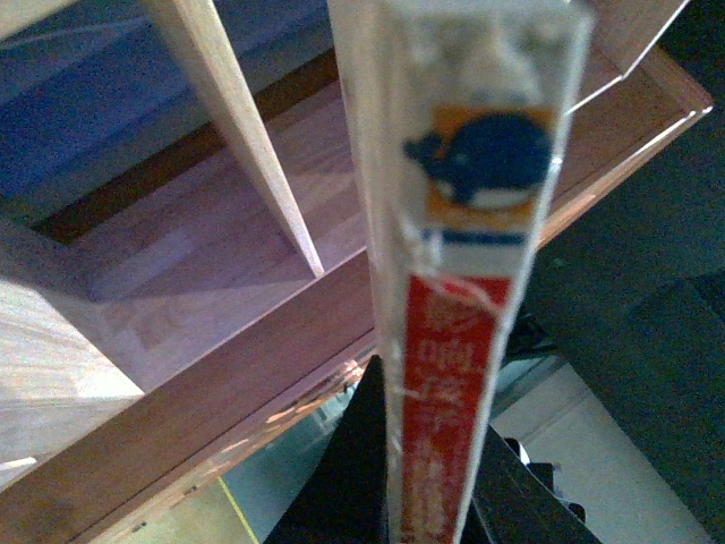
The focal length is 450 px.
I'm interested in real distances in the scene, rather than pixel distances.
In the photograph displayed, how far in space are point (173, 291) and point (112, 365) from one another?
0.144m

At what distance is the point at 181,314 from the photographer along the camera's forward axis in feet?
2.368

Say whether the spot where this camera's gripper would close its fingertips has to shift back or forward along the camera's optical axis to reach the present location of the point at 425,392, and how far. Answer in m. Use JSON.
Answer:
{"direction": "back", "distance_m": 0.050}

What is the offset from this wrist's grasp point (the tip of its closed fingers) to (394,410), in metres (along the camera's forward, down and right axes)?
(-0.048, -0.006, -0.005)

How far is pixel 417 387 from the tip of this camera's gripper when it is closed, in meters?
0.051

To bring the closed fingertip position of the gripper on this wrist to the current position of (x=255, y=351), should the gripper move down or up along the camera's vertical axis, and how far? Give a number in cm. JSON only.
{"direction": "down", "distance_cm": 11.7}

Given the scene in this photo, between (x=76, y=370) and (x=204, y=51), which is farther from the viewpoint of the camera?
(x=76, y=370)

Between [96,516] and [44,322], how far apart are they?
44.0 centimetres

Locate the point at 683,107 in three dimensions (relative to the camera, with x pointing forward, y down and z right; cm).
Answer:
(95.6, -36.5, 68.7)

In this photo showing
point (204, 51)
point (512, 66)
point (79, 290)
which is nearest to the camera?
point (512, 66)

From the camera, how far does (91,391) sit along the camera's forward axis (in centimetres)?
55.8

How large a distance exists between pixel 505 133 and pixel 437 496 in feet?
0.152

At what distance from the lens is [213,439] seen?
82.3cm

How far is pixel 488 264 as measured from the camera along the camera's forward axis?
0.044 metres

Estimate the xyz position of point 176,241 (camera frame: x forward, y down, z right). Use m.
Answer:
(0.751, -0.060, -0.309)

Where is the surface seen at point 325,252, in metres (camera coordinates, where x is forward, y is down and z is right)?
(0.762, -0.044, -0.061)

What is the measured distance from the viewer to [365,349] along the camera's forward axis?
2.890 ft

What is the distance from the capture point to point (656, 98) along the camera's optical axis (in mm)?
955

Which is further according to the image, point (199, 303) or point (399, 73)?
point (199, 303)

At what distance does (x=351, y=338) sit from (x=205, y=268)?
0.302 metres

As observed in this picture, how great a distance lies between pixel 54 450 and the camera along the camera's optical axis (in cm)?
64.9

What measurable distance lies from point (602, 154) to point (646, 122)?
0.127m

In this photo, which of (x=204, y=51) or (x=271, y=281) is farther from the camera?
(x=271, y=281)

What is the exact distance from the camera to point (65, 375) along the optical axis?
20.77 inches

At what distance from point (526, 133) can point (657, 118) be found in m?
1.140

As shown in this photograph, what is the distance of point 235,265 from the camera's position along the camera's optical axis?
0.743 meters

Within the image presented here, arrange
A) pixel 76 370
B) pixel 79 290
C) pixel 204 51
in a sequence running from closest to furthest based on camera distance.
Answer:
pixel 204 51 → pixel 76 370 → pixel 79 290
